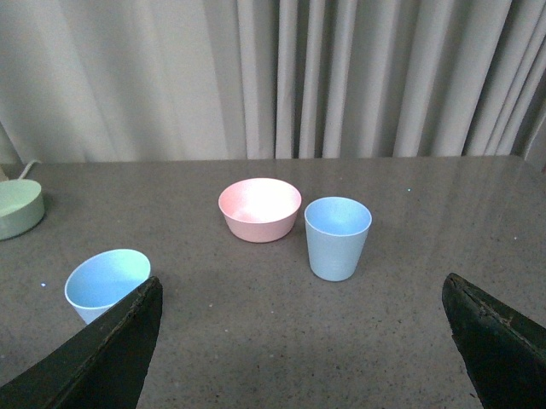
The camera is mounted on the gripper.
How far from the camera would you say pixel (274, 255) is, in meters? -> 0.469 m
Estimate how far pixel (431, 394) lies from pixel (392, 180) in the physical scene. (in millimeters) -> 421 mm
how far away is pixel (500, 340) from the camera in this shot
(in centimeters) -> 7.7 cm
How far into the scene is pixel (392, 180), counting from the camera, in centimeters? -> 65.0 cm
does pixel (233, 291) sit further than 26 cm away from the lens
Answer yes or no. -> yes
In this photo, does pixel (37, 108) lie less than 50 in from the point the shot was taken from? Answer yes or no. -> yes
